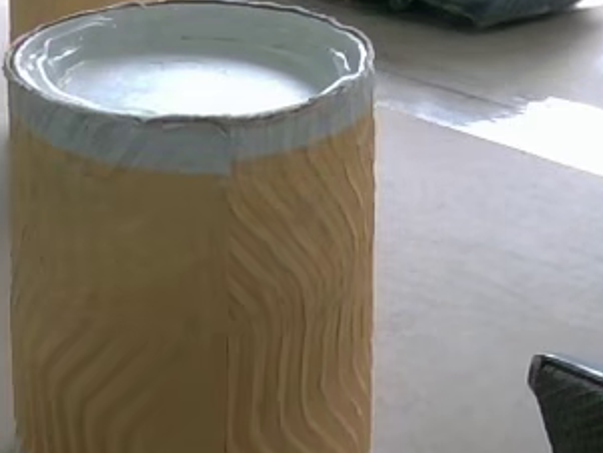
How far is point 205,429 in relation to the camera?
0.381ft

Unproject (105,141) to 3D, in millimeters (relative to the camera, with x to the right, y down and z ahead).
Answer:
(-26, -11, 102)

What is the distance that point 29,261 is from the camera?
117mm

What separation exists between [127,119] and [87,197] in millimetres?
13

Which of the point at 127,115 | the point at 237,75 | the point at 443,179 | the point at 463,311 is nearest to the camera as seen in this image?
the point at 127,115

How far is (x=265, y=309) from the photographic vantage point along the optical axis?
4.43 inches

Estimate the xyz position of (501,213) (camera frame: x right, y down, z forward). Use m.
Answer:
(0.060, -0.004, 0.255)

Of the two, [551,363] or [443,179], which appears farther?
[443,179]

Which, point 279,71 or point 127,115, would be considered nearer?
point 127,115

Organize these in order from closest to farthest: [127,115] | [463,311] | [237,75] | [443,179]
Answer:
[127,115], [237,75], [463,311], [443,179]

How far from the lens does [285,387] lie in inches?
4.70

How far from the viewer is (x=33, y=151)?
0.109 m

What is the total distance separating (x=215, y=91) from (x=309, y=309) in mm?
36

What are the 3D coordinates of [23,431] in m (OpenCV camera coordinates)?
(-0.050, 0.037, 0.134)

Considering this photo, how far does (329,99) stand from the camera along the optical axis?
11.1cm

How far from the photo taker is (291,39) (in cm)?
13.6

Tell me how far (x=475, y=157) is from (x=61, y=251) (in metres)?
0.204

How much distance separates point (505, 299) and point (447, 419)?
0.051 metres

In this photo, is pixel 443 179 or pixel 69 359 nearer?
pixel 69 359

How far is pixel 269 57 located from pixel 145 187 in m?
0.041

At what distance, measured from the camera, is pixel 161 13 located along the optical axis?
0.462 feet

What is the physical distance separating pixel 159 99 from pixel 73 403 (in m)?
0.049

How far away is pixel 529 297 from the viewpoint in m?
0.216
